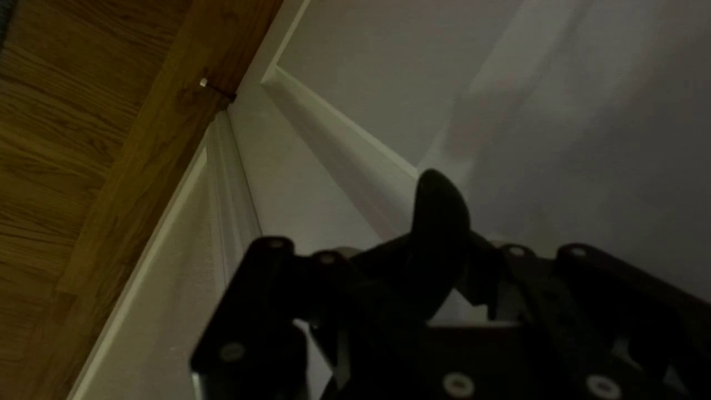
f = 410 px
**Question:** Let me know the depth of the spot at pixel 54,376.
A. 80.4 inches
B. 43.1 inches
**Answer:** B.

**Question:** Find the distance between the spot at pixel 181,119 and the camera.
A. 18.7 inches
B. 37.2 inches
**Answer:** B.

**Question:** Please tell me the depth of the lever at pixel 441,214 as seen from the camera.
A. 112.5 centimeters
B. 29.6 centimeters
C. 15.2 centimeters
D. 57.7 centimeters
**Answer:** C.

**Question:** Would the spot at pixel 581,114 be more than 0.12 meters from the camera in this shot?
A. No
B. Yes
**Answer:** B.

